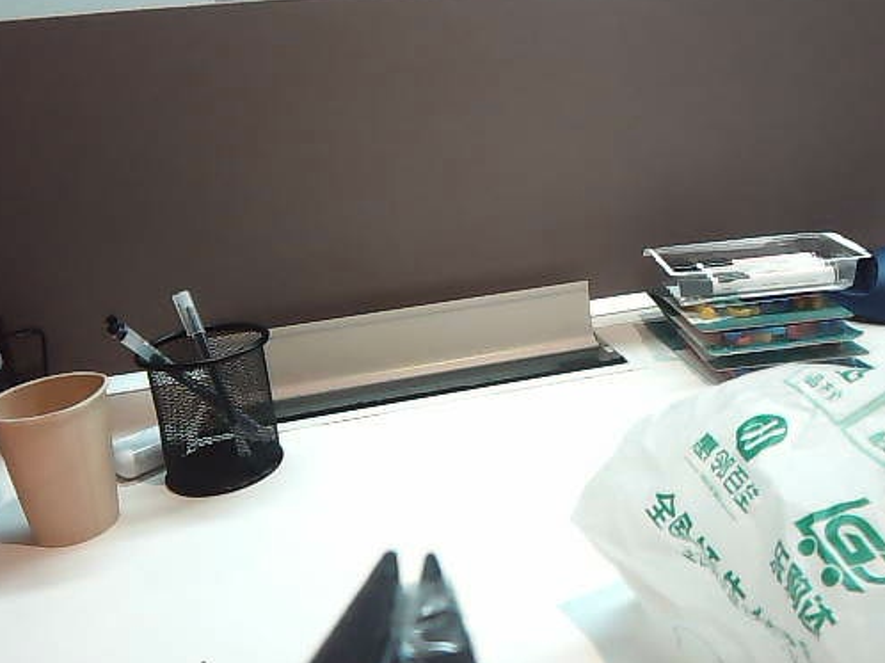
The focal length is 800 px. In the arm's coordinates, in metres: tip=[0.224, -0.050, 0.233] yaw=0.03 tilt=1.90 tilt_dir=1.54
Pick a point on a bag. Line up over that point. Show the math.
Bag: at (829, 523)
Going straight down, the gripper lands: below the image
Gap right in the image ≈ 0.108 m
Gap up in the image ≈ 0.150 m
Image right, in the arm's axes = (cos(yaw), sin(yaw)) = (cos(0.03), sin(0.03)) = (1.000, 0.030)
Image up, in the arm's axes = (-sin(yaw), cos(yaw)) = (-0.030, 1.000)
Move = gap right × image right + gap up × image up = 0.108 × (1.000, 0.030) + 0.150 × (-0.030, 1.000) = (0.103, 0.153) m
Goal = tip + move = (0.224, -0.050) + (0.103, 0.153) = (0.327, 0.103) m
Length of the move = √(0.103² + 0.153²) = 0.184 m
Lined up before moving (within 0.02 m)? 0.184 ≥ 0.02, so no
